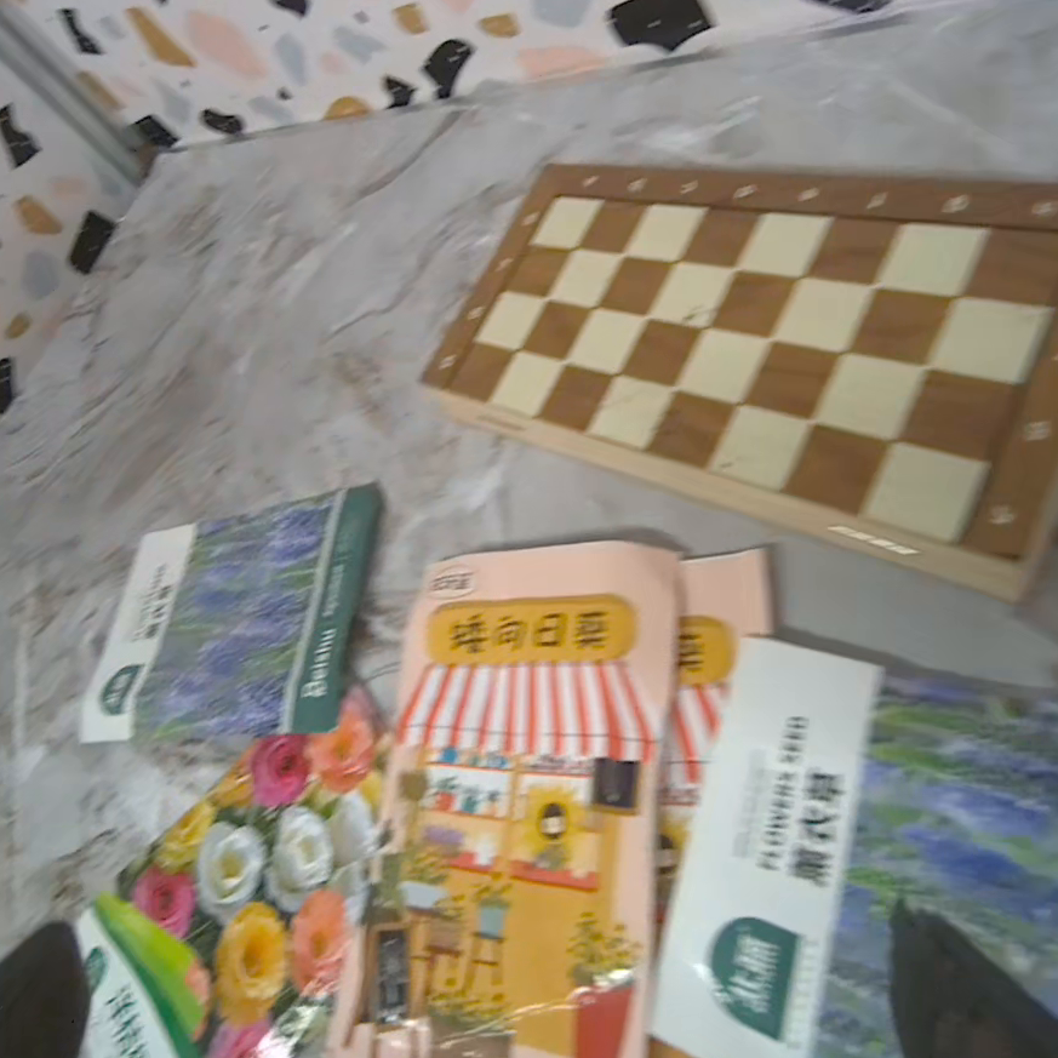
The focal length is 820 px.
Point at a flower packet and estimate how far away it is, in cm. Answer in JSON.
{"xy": [503, 949], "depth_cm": 26.0}
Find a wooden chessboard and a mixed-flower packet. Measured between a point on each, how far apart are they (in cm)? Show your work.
Wooden chessboard: pixel (818, 348), depth ~ 27.3 cm
Mixed-flower packet: pixel (221, 930), depth ~ 32.1 cm
Offset across the image ~ 29.8 cm
Depth offset = 32.1 - 27.3 = 4.8 cm
Total distance = sqrt(offset across the image**2 + depth offset**2) = sqrt(29.8**2 + 4.8**2) = 30.2 cm
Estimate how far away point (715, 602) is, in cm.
28.2
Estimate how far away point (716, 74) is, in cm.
40.2
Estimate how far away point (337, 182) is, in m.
0.540
